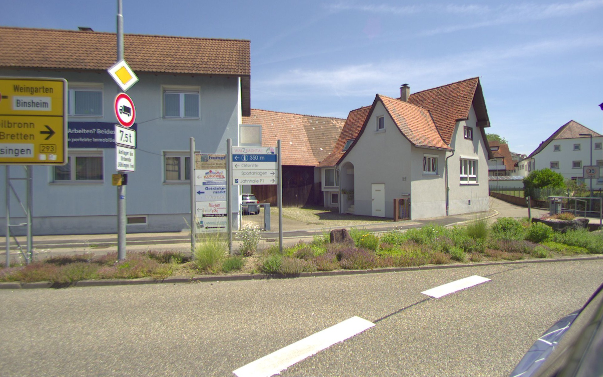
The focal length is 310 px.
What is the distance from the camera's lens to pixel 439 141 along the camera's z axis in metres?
19.2

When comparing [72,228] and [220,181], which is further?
[72,228]

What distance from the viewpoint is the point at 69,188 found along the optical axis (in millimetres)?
12373

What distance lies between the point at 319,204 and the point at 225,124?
17.2m

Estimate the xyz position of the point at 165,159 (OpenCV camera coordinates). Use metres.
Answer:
(-5.52, -1.04, 13.05)

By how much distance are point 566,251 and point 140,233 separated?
1338 cm

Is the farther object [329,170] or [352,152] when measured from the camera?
[329,170]

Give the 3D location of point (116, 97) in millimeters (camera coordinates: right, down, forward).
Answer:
(-3201, -1495, 5529)

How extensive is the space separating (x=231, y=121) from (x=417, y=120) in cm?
1247

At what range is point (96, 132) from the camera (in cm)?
1245

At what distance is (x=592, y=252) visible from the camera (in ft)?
21.7

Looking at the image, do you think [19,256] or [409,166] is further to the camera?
[409,166]

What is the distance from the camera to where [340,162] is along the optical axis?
22.3 m

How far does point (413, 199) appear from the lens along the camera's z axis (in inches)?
691

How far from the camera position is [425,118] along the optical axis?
2102cm

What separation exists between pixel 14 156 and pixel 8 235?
30.8 ft

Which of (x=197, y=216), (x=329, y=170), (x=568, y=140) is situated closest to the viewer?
(x=197, y=216)

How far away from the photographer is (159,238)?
37.8ft

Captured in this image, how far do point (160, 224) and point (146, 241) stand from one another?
1826mm

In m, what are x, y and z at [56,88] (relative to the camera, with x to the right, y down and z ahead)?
(-4.32, -1.66, 5.59)

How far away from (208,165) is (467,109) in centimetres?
1977

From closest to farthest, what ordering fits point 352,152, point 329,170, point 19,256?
point 19,256 → point 352,152 → point 329,170

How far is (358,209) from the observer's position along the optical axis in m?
21.0
